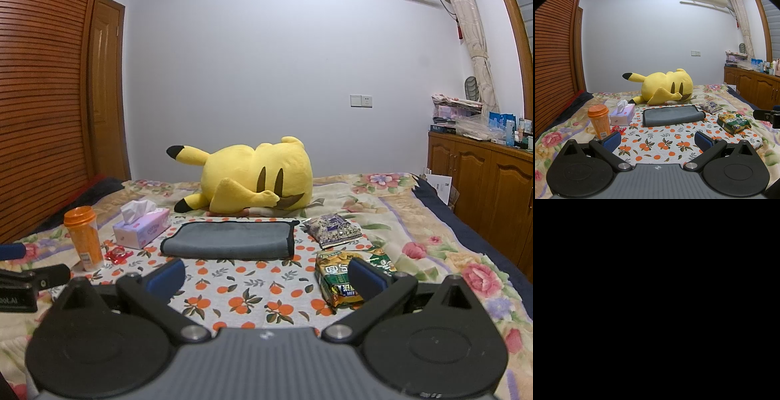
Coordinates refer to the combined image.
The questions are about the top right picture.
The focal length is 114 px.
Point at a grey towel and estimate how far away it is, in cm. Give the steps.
Location: (672, 115)
Endpoints: (642, 119), (704, 112)
Apparent size = √((704 - 642)² + (119 - 112)²) = 62 px
Real size ≈ 30.5 cm
Depth = focal length · real size / apparent size = 114 · 30.5 / 62 = 56.1 cm
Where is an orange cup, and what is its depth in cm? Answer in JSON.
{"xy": [599, 121], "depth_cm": 35.5}
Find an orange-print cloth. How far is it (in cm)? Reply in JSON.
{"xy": [657, 142], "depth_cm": 40.3}
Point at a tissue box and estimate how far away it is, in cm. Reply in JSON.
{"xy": [622, 115], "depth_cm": 50.2}
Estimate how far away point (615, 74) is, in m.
1.782
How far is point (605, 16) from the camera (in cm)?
136.2
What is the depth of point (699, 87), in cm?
113.4
